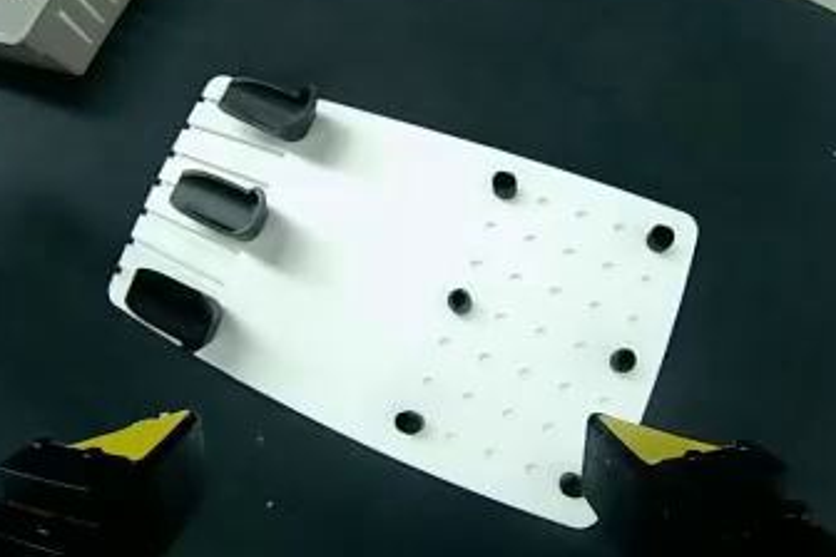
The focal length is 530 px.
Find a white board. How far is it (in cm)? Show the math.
Location: (409, 279)
Opposite edges: (342, 432), (459, 139)
Size in the image = sqrt((459 - 342)^2 + (432 - 139)^2) = 315 px
Real size ≈ 15.8 cm
Distance = focal length * real size / size in the image = 530 * 15.8 / 315 = 26.6 cm
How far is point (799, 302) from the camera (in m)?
0.211
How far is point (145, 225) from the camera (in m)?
0.297
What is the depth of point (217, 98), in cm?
31.3
